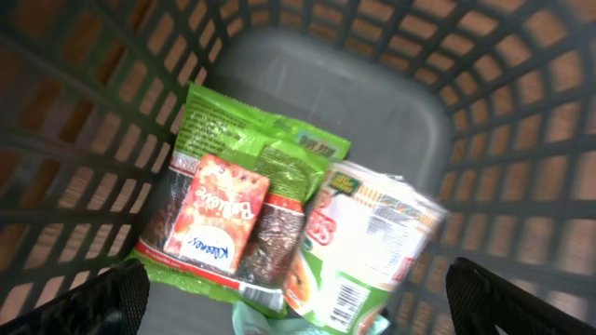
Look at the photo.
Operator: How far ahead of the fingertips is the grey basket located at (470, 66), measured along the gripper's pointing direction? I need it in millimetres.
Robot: 176
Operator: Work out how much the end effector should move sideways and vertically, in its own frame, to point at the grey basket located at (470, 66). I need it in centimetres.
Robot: 13.5 right, then 4.0 up
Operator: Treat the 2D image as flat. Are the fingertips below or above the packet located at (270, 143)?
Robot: Below
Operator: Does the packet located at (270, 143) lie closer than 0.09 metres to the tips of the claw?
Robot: No
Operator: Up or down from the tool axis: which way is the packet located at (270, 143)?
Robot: down
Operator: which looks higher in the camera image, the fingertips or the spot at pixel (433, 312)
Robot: The fingertips
